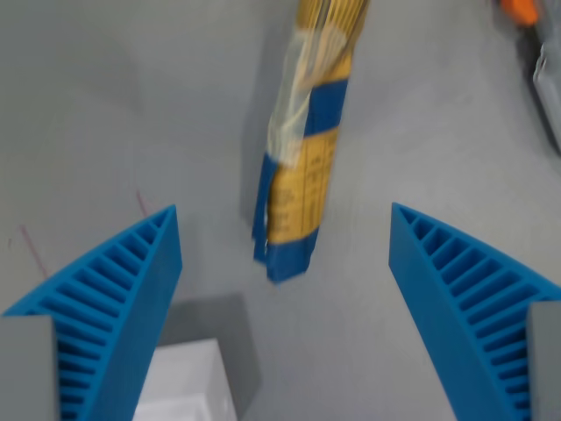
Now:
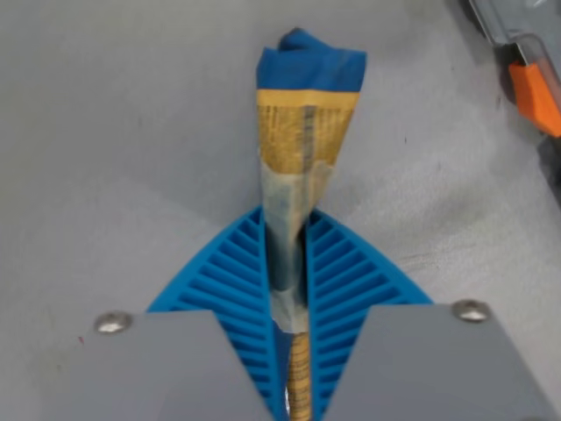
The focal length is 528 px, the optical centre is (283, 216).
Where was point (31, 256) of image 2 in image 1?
[105, 117]
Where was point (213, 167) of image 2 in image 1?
[257, 48]
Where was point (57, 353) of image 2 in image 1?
[117, 206]
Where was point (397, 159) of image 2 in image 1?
[404, 50]
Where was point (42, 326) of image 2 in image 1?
[107, 180]
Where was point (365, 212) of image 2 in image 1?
[376, 95]
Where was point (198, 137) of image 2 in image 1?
[247, 21]
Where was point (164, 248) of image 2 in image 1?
[212, 117]
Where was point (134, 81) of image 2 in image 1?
out of view
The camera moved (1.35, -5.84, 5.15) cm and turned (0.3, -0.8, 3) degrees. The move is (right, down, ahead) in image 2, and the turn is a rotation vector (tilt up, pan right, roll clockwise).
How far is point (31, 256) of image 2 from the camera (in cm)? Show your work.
Same point in image 1: (105, 117)
Lens distortion: small
Corrected for the turn = (105, 117) rotated by (-0.3, 0.8, -3) degrees = (109, 130)
Parallax in y = 130 - 256 = -126 px
Pixels from centre = 130 - 216 = -86 px
Depth = (focal length · move down - pixels from centre · move ahead) / parallax = (528 · (-5.84) - (-86) · 5.15) / (-126) = (-3083.52 - (-442.9)) / (-126) = -2640.62 / (-126) = 21.0 cm
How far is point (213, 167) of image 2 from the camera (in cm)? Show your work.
Same point in image 1: (257, 48)
Lens distortion: small
Corrected for the turn = (257, 48) rotated by (-0.3, 0.8, -3) degrees = (256, 53)
Parallax in y = 53 - 167 = -114 px
Pixels from centre = 53 - 216 = -163 px
Depth = (focal length · move down - pixels from centre · move ahead) / parallax = (528 · (-5.84) - (-163) · 5.15) / (-114) = (-3083.52 - (-839.45)) / (-114) = -2244.07 / (-114) = 19.7 cm
